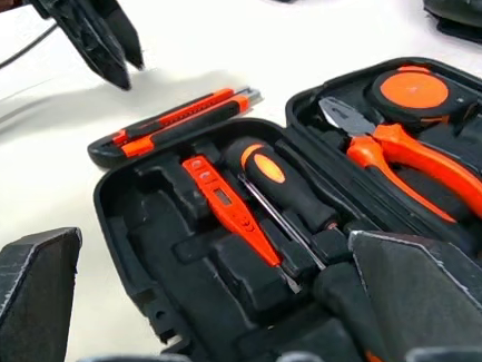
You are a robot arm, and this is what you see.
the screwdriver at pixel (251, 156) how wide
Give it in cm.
2.4
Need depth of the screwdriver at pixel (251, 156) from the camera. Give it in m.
0.291
